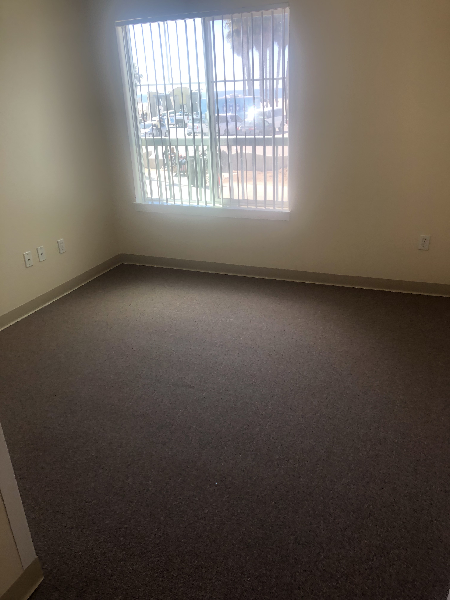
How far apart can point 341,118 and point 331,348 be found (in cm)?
175

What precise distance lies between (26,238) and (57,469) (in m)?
1.97

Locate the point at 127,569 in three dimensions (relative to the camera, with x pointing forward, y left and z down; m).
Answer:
(1.52, 0.34, 0.93)

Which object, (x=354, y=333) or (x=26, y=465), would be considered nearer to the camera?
(x=26, y=465)

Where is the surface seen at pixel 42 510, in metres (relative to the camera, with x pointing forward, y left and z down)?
(1.74, 0.73, 0.84)

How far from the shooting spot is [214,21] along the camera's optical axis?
132 inches

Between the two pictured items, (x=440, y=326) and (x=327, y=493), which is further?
(x=440, y=326)

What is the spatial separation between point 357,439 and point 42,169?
116 inches

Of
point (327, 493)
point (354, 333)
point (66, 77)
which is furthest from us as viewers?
point (66, 77)

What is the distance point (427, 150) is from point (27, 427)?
3139mm

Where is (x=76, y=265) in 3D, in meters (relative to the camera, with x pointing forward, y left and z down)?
(3.89, 1.32, -0.30)

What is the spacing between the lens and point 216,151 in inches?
147

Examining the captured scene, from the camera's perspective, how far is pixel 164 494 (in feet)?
5.91

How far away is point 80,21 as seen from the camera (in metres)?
3.60

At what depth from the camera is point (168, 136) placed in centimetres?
386

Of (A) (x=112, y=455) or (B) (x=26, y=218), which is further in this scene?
(B) (x=26, y=218)

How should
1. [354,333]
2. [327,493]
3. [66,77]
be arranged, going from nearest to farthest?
[327,493]
[354,333]
[66,77]

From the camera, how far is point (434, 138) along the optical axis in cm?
310

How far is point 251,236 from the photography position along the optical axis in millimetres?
3877

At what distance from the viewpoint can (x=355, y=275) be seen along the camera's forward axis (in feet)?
12.1

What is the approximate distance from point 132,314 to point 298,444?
179 cm

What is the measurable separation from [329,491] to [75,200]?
3.11m

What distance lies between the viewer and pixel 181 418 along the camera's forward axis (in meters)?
2.23
